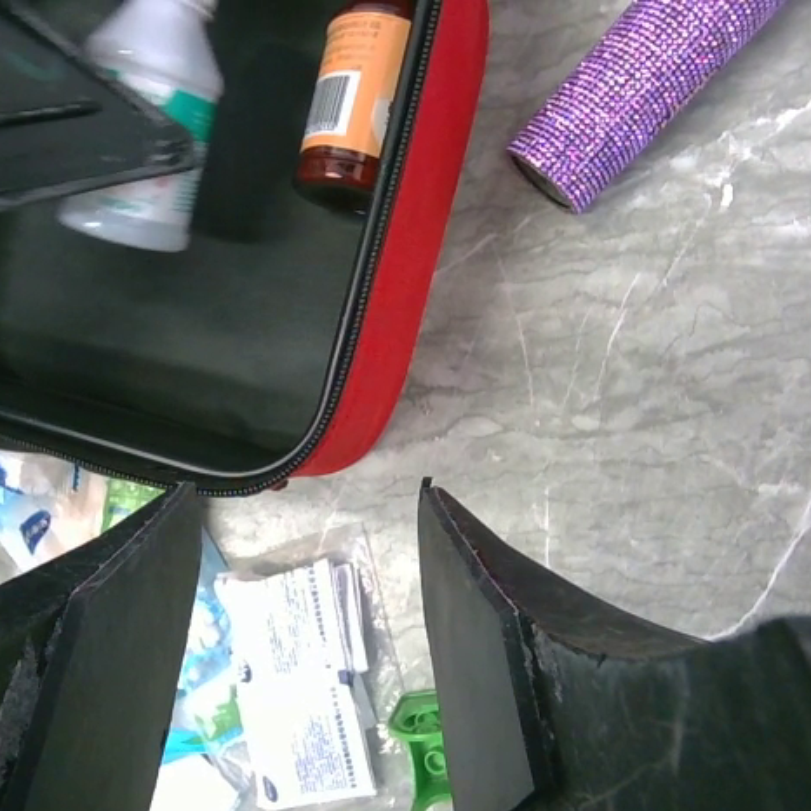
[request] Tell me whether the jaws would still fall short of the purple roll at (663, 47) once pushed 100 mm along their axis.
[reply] Yes.
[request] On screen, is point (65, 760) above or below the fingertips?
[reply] Below.
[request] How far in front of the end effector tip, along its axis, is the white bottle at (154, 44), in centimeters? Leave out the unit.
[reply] 15.1
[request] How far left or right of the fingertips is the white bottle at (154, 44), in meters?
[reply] 0.054 left
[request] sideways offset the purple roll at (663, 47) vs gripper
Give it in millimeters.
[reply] 113 right
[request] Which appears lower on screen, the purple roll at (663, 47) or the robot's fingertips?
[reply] The robot's fingertips.
